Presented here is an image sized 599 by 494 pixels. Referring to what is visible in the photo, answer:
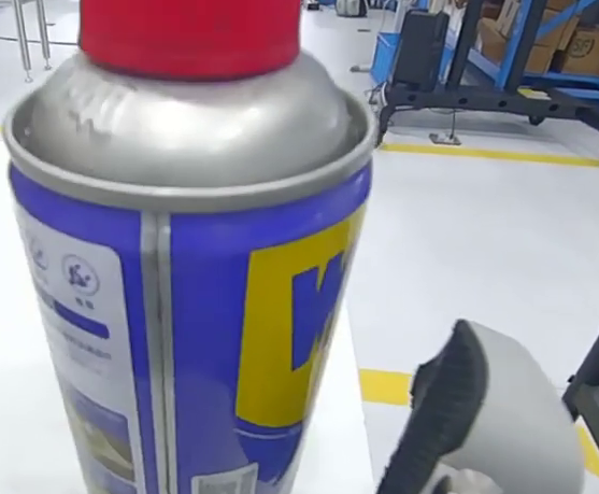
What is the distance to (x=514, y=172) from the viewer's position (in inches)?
90.36

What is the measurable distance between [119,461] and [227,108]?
76 mm

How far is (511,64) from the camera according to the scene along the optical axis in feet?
8.98

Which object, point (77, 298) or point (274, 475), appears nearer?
point (77, 298)

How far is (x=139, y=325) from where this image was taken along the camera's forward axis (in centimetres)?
8.2

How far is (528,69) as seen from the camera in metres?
2.96

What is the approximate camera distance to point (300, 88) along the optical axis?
0.09 metres

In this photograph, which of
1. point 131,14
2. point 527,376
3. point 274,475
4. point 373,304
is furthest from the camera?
point 373,304

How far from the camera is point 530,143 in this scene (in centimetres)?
260.1

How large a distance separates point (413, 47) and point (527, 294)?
1437mm

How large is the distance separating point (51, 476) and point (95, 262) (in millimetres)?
156

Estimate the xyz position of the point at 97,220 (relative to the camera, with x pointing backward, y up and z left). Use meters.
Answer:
(-0.074, 0.004, 0.030)

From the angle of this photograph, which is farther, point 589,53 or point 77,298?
point 589,53

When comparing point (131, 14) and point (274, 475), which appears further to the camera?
point (274, 475)

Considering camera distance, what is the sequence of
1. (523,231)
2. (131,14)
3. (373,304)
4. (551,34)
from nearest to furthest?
(131,14)
(373,304)
(523,231)
(551,34)

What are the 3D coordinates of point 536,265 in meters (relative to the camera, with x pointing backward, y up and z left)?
(-1.683, -0.063, -0.688)

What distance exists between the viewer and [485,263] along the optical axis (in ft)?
5.46

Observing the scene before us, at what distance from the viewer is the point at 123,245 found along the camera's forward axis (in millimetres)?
74

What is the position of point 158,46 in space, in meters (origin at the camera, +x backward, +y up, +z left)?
(-0.075, 0.028, 0.020)

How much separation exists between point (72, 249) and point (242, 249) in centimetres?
2.6

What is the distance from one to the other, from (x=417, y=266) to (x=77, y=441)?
1.55 metres

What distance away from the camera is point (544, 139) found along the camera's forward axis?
2.68m

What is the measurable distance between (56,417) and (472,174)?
2.20 m
